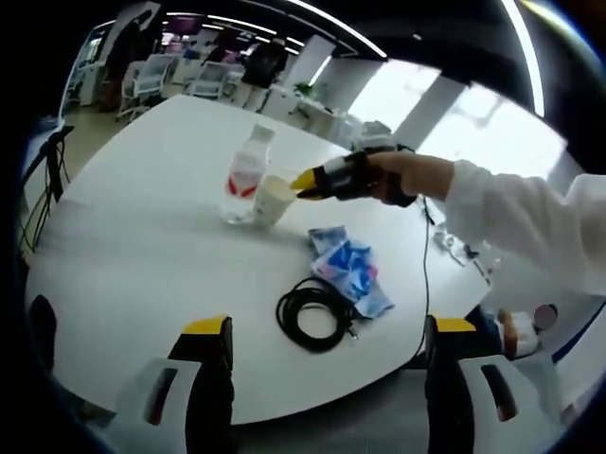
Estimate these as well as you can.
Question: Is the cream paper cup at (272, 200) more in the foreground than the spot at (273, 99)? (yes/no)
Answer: yes

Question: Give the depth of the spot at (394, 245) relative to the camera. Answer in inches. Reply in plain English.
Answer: The distance between the lens and the spot at (394, 245) is 24.2 in.

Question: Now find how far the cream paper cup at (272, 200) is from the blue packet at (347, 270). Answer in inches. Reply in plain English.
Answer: Measured in 3D, the distance from the blue packet at (347, 270) to the cream paper cup at (272, 200) is 6.7 in.

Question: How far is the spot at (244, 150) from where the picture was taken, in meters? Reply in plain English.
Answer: The spot at (244, 150) is at a depth of 0.253 m.

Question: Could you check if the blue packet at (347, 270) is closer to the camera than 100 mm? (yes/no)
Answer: no

